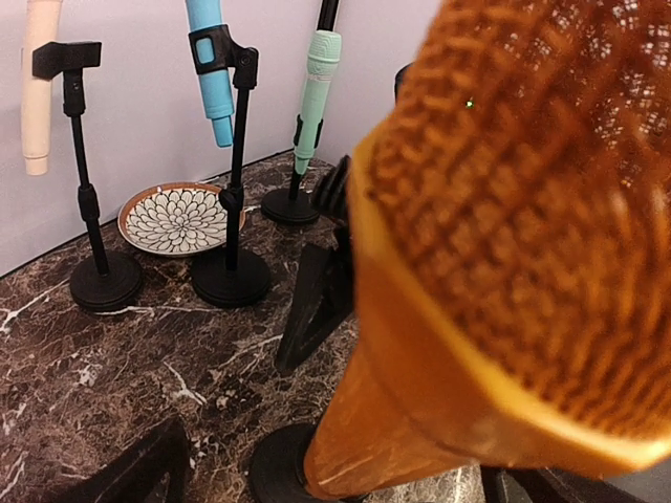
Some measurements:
Aligning the TCP with the stand at <106, 282> requires a shift to the left.
The along-axis distance from the fingertips to the stand at <106, 282> works out to 29.9 centimeters.
